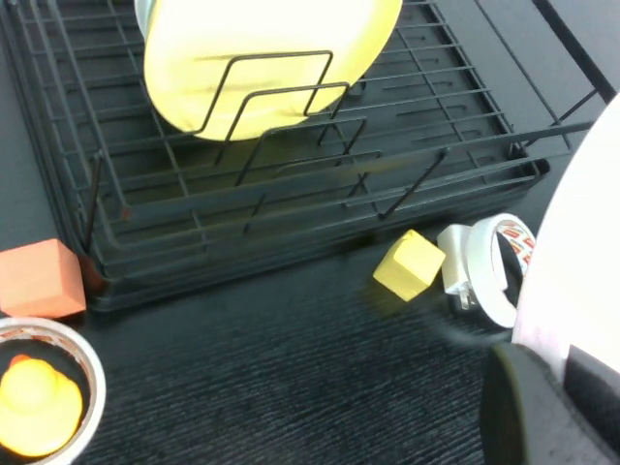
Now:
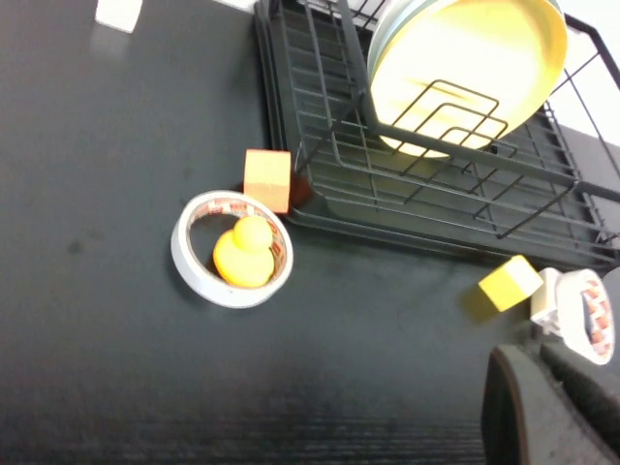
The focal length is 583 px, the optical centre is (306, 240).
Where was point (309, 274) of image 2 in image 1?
[140, 380]
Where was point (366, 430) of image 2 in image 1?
out of view
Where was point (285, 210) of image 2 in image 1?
[82, 307]
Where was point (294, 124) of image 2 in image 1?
[66, 178]
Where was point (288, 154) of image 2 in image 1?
[53, 242]
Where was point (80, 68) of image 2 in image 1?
out of view
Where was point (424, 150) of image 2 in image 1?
[264, 131]
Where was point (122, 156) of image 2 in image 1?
out of view
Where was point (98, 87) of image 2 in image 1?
out of view
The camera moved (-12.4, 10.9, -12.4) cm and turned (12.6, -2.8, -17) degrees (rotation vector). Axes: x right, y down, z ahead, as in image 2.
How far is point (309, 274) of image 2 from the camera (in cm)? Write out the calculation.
Same point in image 1: (140, 380)
Lens distortion: small
With the camera's turn undone = (140, 380) rotated by (-12.6, 2.8, 17) degrees = (105, 464)
Disparity in x = 105 - 309 = -204 px
Pixels from centre = 105 - 306 = -201 px
Depth = (focal length · move right - pixels from centre · move ahead) / disparity = (583 · (-12.4) - (-201) · (-12.4)) / (-204) = (-7229.2 - 2492.4) / (-204) = -9721.6 / (-204) = 47.7 cm
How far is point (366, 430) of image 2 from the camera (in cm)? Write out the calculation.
Same point in image 1: out of view, so can't triangulate
Estimated depth ≈ 42.6 cm
